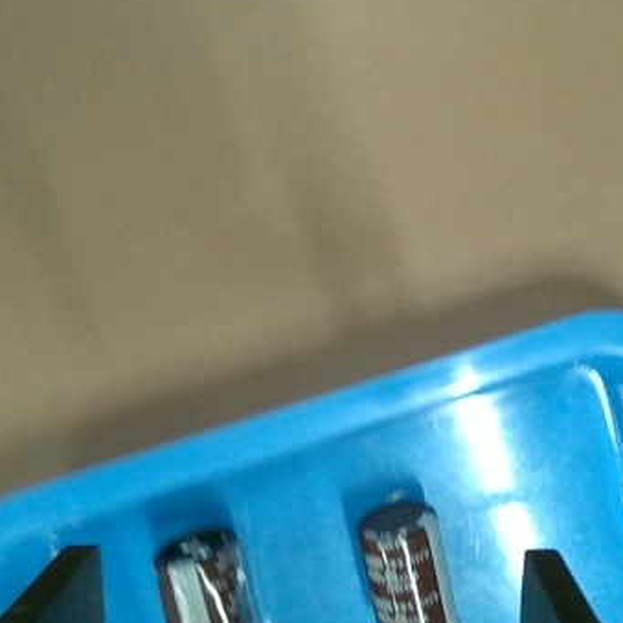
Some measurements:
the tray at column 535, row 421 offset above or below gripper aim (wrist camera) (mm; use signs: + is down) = -15
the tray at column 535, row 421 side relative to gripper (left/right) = right
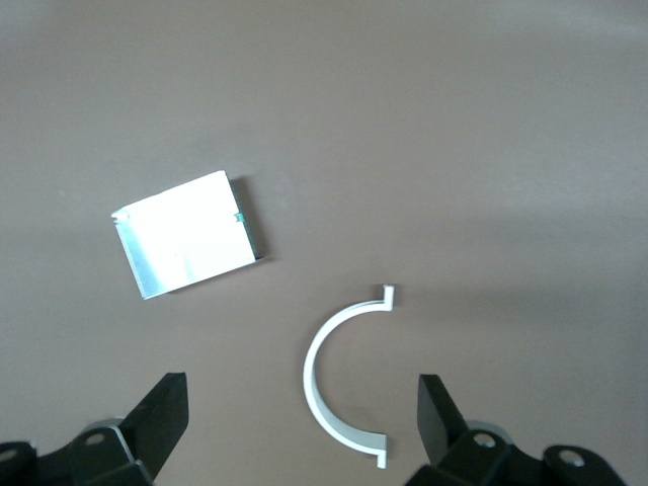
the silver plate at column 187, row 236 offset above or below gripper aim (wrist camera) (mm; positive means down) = -52
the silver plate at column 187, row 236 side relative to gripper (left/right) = left
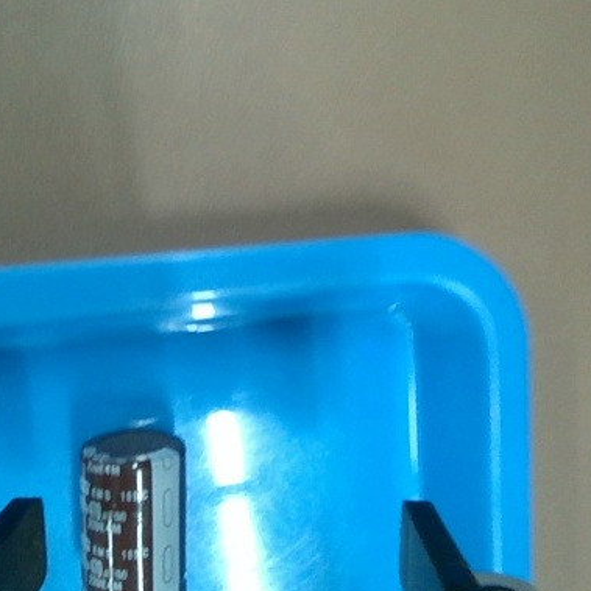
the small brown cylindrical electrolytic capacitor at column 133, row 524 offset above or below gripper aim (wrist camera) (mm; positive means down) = -5
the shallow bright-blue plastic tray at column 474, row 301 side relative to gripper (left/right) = right
